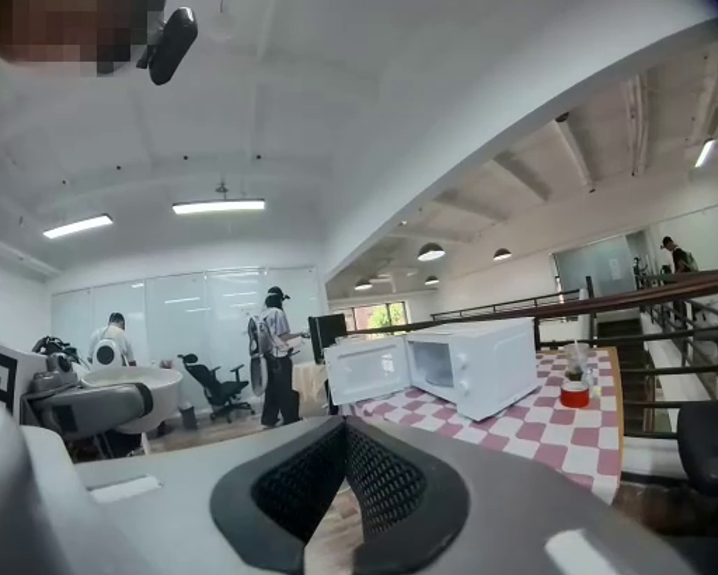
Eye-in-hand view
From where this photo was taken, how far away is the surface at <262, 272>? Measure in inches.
Approximately 142.6 inches.

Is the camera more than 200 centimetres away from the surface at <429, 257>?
yes

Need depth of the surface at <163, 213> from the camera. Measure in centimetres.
Roughly 296.2 centimetres from the viewpoint.

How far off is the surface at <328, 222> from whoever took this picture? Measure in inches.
Roughly 148.1 inches.

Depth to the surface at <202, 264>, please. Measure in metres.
I'd say 3.188 metres.

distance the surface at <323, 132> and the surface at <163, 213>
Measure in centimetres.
About 320.2 centimetres, straight-line.

